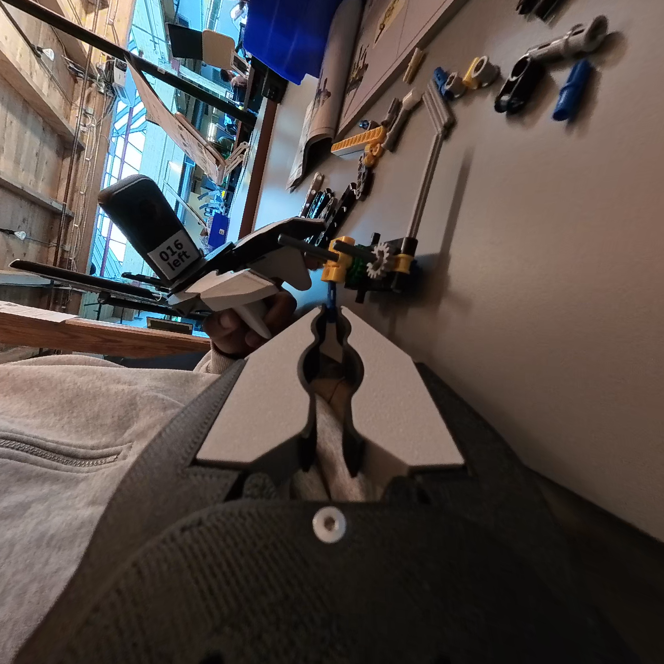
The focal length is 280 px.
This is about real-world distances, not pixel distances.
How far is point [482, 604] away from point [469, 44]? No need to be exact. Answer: 0.21 metres
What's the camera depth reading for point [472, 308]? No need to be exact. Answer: 0.11 metres
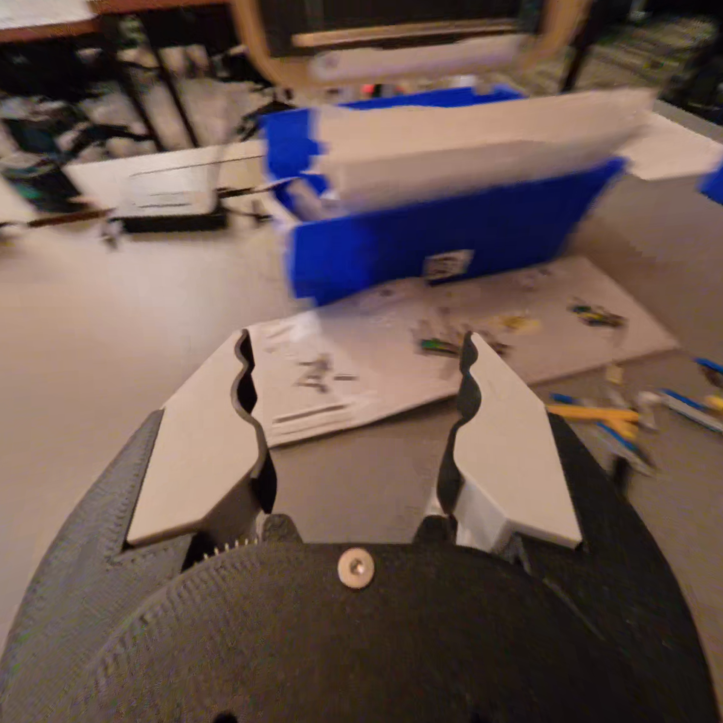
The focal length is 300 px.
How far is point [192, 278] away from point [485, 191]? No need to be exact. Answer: 0.31 metres
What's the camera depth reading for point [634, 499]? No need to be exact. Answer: 0.20 metres
